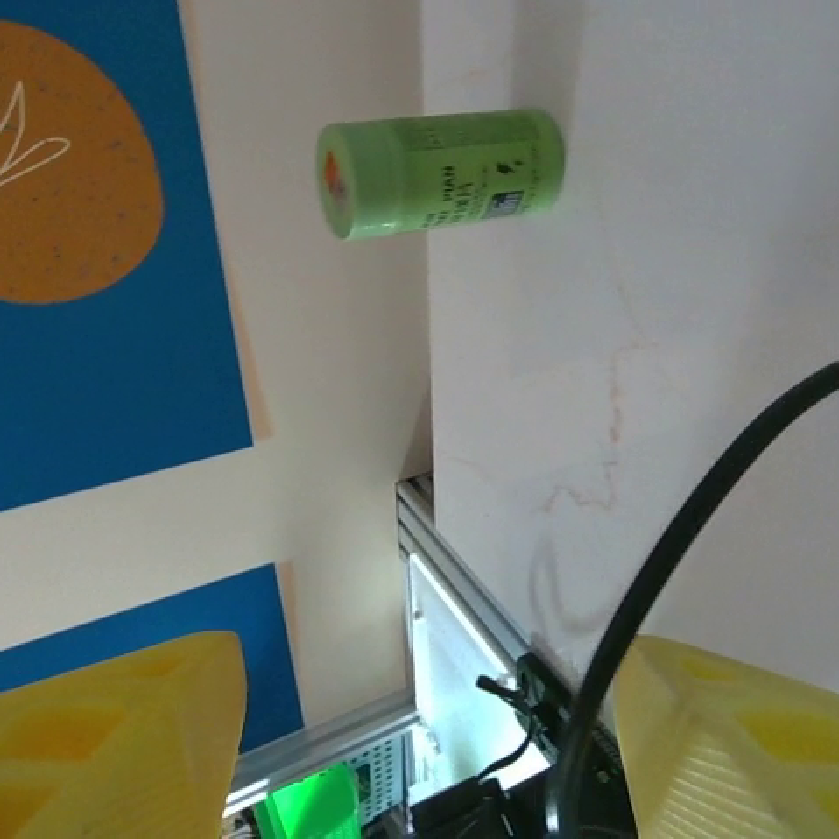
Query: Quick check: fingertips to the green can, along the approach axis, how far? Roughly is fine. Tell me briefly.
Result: 243 mm ahead.
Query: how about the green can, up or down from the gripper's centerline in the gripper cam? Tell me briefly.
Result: Up, toward the green can.
